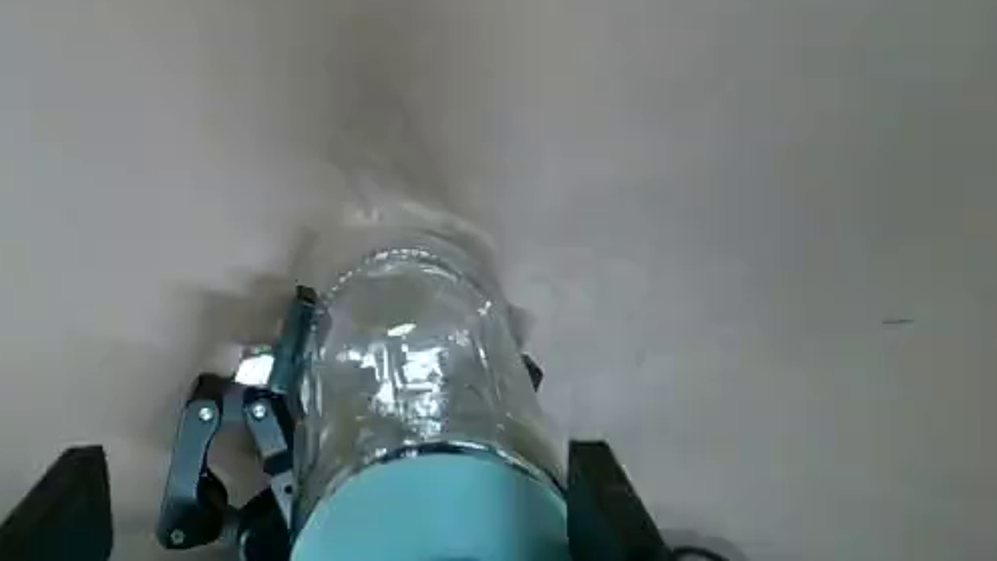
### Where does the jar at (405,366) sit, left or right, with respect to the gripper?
right

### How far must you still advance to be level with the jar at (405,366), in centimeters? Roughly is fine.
4 centimeters

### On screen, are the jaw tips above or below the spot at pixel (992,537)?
above

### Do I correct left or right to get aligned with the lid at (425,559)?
right

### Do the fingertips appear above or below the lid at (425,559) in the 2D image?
above

